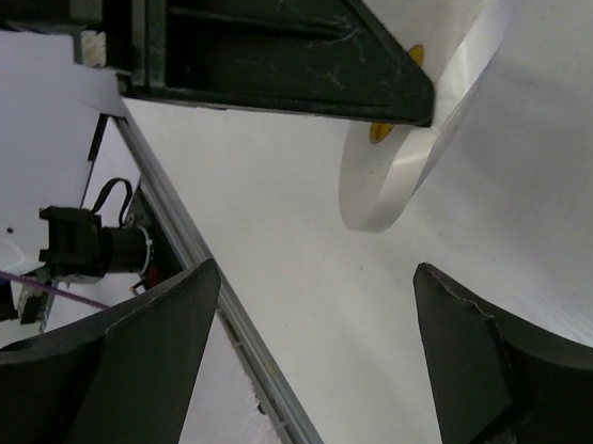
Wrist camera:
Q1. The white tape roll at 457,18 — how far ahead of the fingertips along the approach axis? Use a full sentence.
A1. The approach-axis offset between the TCP and the white tape roll at 457,18 is 5.3 cm.

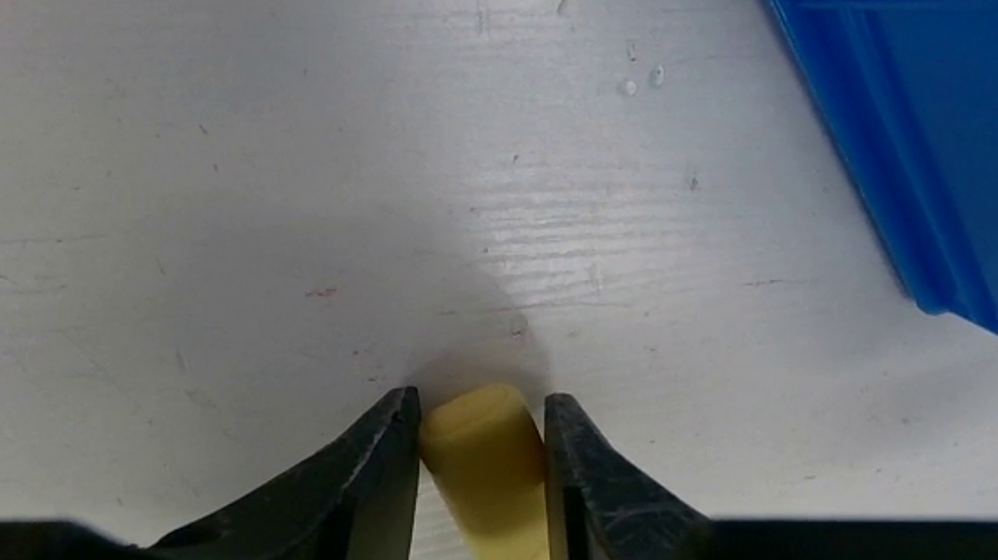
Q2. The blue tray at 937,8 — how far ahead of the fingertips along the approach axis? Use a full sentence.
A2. The approach-axis offset between the TCP and the blue tray at 937,8 is 1.2 cm.

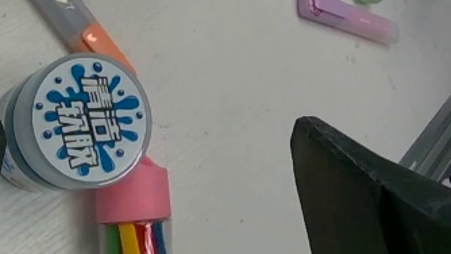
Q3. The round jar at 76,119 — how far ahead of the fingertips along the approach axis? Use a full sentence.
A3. The approach-axis offset between the TCP and the round jar at 76,119 is 5.4 cm.

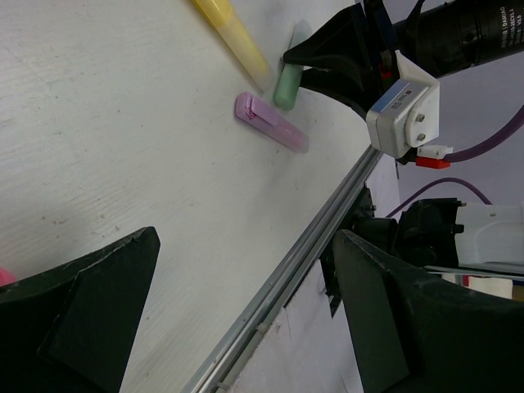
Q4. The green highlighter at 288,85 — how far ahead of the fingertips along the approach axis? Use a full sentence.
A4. The approach-axis offset between the TCP and the green highlighter at 288,85 is 22.3 cm.

